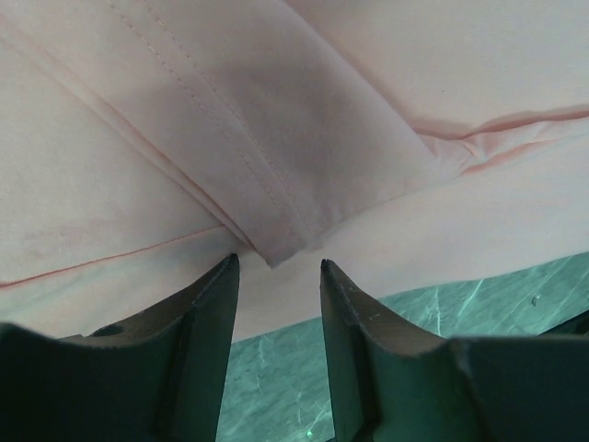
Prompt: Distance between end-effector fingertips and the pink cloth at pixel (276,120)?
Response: 6 cm

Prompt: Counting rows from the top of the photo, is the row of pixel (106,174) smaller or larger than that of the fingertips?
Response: smaller

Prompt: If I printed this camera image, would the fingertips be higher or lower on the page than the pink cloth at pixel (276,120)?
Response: lower

